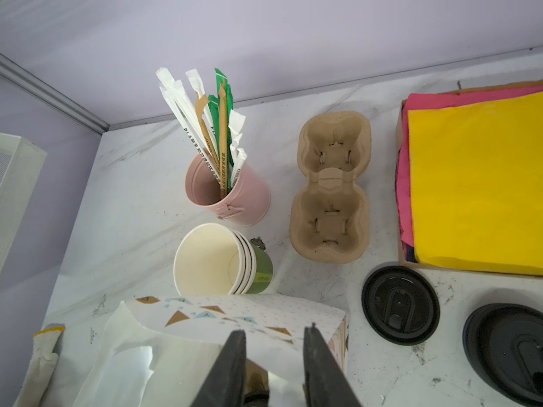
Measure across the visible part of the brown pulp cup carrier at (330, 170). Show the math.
True size ≈ 21.1 cm
Edge pixels: (329, 262), (331, 112)
Apparent size = √((331 − 329)² + (262 − 112)²) = 150 px
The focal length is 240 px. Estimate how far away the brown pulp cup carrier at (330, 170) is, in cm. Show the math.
Depth = focal length × true size ÷ apparent size = 240 × 21.1 ÷ 150 = 33.8 cm
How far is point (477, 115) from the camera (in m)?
0.298
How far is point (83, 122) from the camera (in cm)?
65.3
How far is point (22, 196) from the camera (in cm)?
44.6
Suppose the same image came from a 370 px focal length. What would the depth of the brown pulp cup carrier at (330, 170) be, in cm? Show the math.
Depth = focal length × true size ÷ apparent size = 370 × 21.1 ÷ 150 = 52.0 cm
